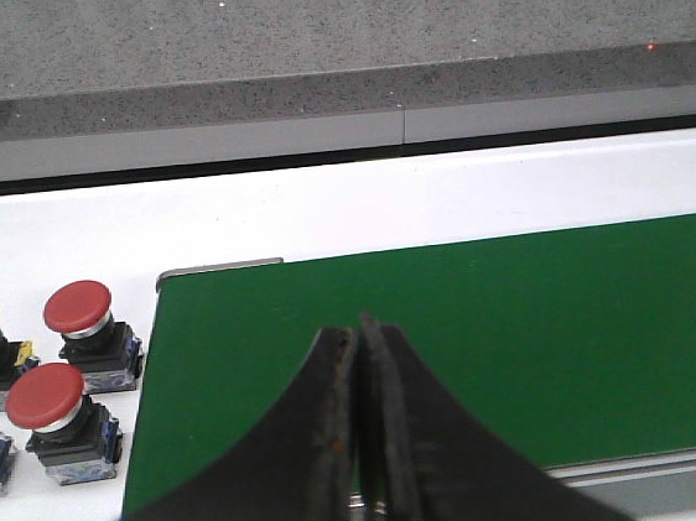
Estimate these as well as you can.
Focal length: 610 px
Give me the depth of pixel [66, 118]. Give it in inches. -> I'd estimate 19.9 inches.
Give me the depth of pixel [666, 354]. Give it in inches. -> I'd estimate 12.5 inches.
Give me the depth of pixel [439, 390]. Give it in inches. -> I'd estimate 3.5 inches.
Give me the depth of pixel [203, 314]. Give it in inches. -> I'd estimate 14.0 inches.
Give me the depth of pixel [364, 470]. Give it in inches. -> I'd estimate 4.3 inches.
